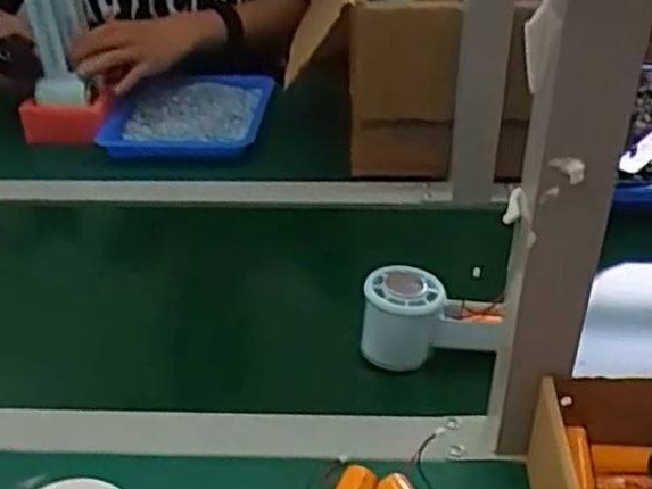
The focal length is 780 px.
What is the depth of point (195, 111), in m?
0.89
